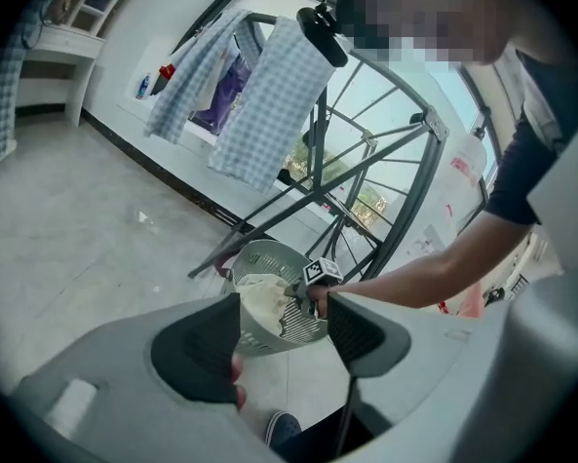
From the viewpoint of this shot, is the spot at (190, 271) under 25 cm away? no
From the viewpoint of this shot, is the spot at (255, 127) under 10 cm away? no
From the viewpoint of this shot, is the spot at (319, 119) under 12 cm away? no
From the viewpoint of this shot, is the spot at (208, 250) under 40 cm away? no
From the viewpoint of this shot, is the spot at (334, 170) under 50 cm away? no
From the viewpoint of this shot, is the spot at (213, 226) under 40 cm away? no
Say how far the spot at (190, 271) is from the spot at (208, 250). 17.0 cm
